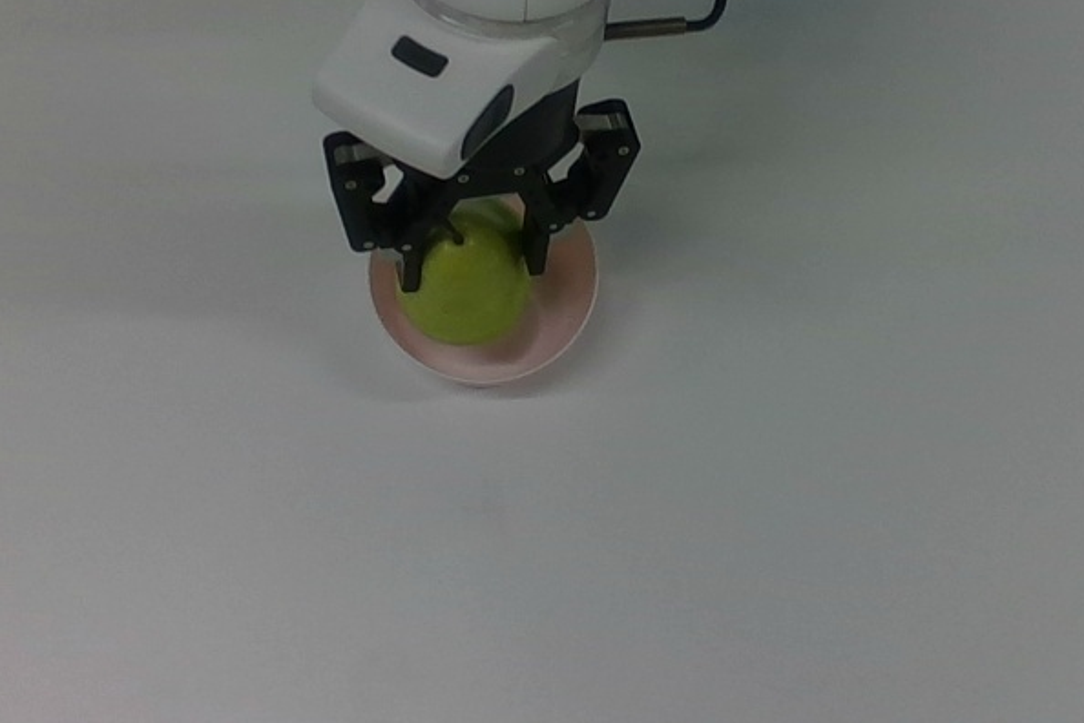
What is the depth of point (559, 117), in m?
0.667
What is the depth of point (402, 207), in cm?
75.6
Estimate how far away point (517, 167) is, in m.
0.676
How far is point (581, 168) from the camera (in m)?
0.768
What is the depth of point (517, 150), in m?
0.668
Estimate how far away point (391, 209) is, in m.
0.752
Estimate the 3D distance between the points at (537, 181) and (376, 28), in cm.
14.2
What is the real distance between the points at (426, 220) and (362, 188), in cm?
3.7
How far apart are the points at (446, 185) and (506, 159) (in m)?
0.047
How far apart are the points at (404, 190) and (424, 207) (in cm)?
2.5
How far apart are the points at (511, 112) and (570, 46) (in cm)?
3.3
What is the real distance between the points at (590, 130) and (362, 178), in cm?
10.3
